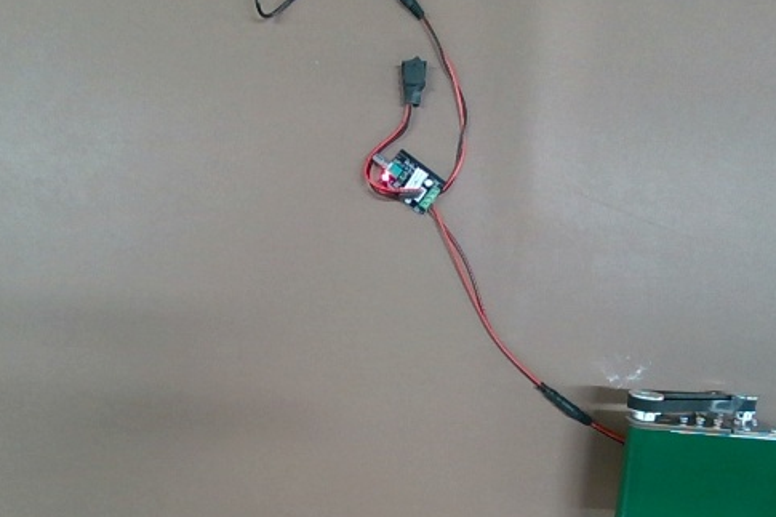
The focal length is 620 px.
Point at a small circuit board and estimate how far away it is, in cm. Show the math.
Location: (407, 175)
Opposite edges: (390, 164), (435, 200)
Apparent size = √((435 - 390)² + (200 - 164)²) = 58 px
Real size ≈ 4.9 cm
Distance from the camera = focal length × real size / apparent size = 620 × 4.9 / 58 = 52.4 cm
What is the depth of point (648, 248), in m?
0.554
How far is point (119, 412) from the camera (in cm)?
57.0
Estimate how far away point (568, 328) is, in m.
0.563
